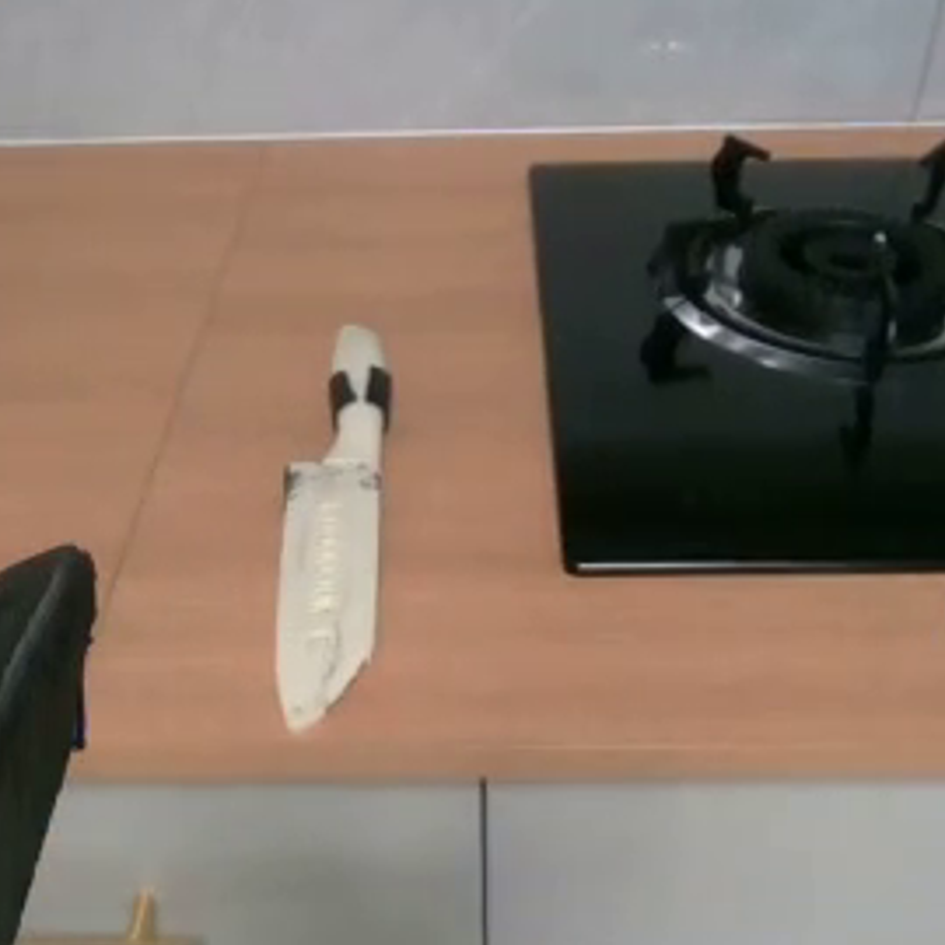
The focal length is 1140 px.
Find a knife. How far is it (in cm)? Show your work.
Location: (327, 589)
Edges: (285, 525), (376, 531)
Apparent size = sqrt((376 - 285)^2 + (531 - 525)^2) = 91 px
True size ≈ 3.9 cm
Distance from the camera = focal length * true size / apparent size = 1140 * 3.9 / 91 = 48.9 cm
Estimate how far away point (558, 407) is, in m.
0.558
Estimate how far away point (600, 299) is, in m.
0.632
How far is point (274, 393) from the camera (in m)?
0.580
